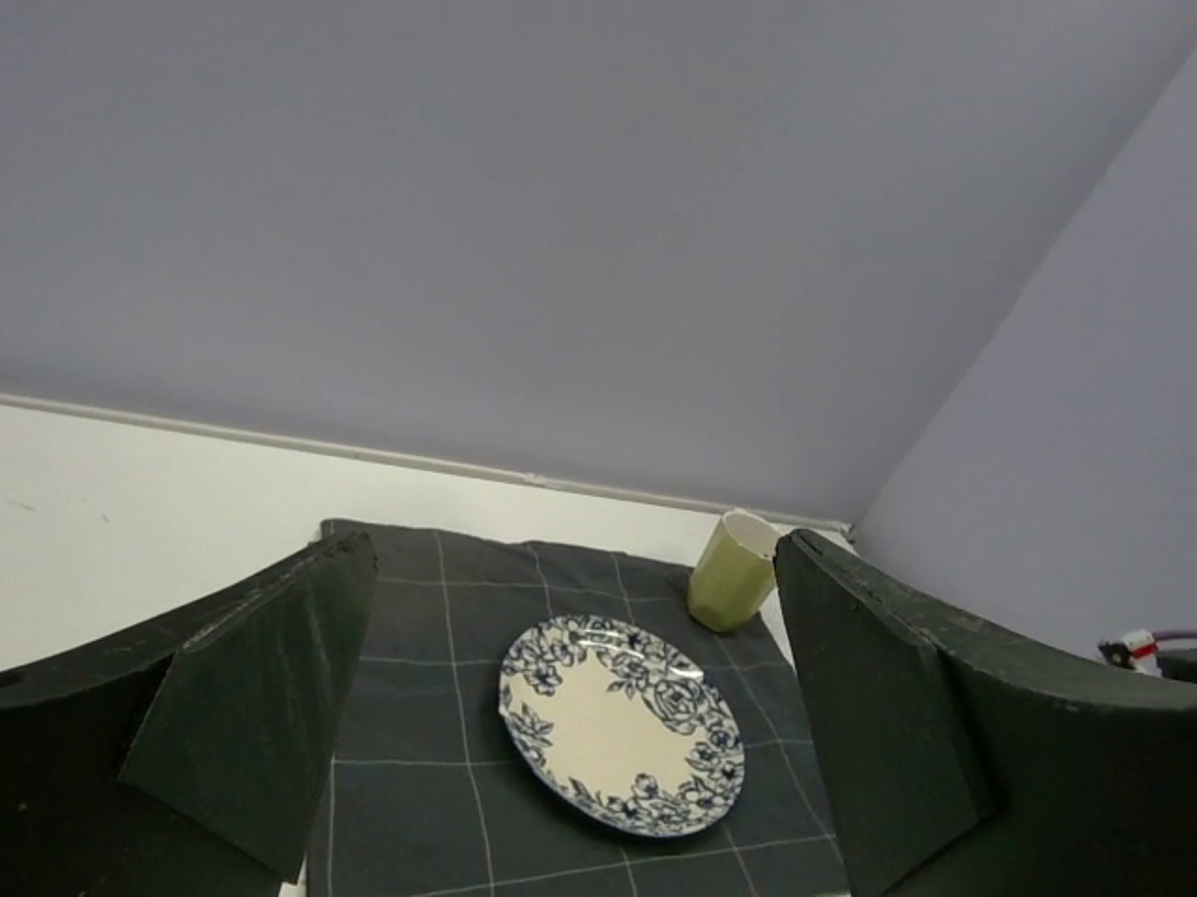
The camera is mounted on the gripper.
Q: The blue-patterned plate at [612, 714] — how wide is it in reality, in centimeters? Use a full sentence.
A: For the blue-patterned plate at [612, 714], the width is 21.2 centimeters.
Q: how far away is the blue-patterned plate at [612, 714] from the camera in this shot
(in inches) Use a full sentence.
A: The blue-patterned plate at [612, 714] appears at a camera distance of 23.8 inches.
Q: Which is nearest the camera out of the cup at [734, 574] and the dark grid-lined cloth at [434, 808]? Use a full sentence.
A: Measured from the camera, the closer of the cup at [734, 574] and the dark grid-lined cloth at [434, 808] is the dark grid-lined cloth.
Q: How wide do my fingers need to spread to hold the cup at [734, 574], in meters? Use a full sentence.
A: The real width of the cup at [734, 574] is roughly 0.074 meters.
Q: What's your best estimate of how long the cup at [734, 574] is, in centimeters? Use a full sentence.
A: In the real world, the longest dimension of the cup at [734, 574] is about 12.7 centimeters.
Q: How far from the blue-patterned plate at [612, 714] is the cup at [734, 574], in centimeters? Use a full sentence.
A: Between the cup at [734, 574] and the blue-patterned plate at [612, 714], the distance is 19.7 centimeters.
